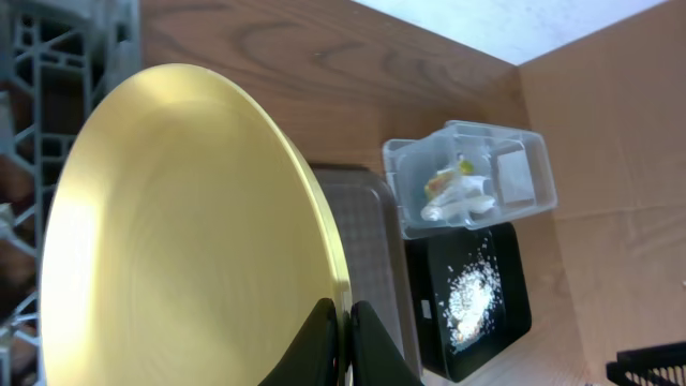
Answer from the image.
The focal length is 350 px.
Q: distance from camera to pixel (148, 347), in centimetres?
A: approx. 17.4 cm
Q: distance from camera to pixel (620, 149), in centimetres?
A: approx. 75.8 cm
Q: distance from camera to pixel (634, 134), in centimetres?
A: approx. 73.9 cm
